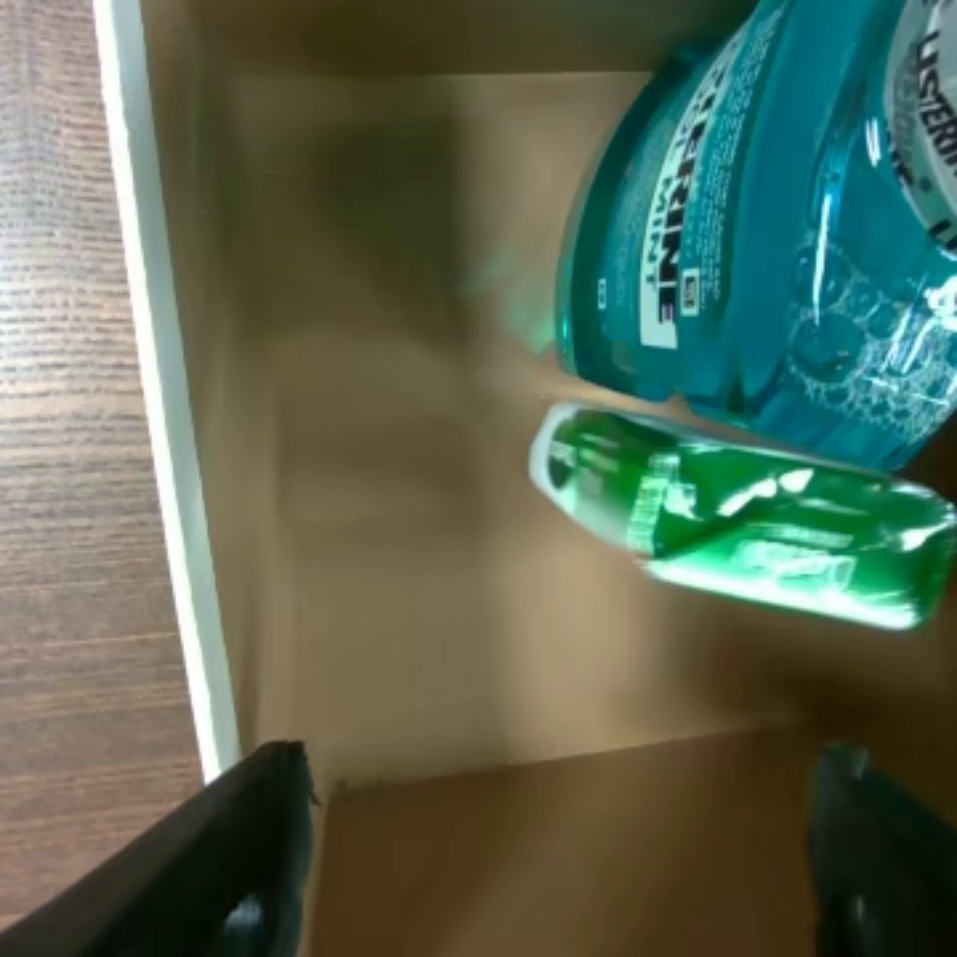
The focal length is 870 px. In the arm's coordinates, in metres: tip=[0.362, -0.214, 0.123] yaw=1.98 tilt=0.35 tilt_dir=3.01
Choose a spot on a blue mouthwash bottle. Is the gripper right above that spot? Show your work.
Blue mouthwash bottle: at (766, 296)
Where the gripper would land: (463, 530)
Offset right in the image ≈ 0.034 m
Offset up in the image ≈ 0.055 m
Image right, in the arm's axes = (cos(yaw), sin(yaw)) = (cos(1.98), sin(1.98)) = (-0.398, 0.917)
Image up, in the arm's axes = (-sin(yaw), cos(yaw)) = (-0.917, -0.398)
Move = offset right × image right + offset up × image up = 0.034 × (-0.398, 0.917) + 0.055 × (-0.917, -0.398) = (-0.064, 0.009) m
Goal = tip + move = (0.362, -0.214) + (-0.064, 0.009) = (0.298, -0.205) m
Distance to move = √((-0.064)² + 0.009²) = 0.065 m
Lined up (within 0.02 m)? 0.065 ≥ 0.02, so no
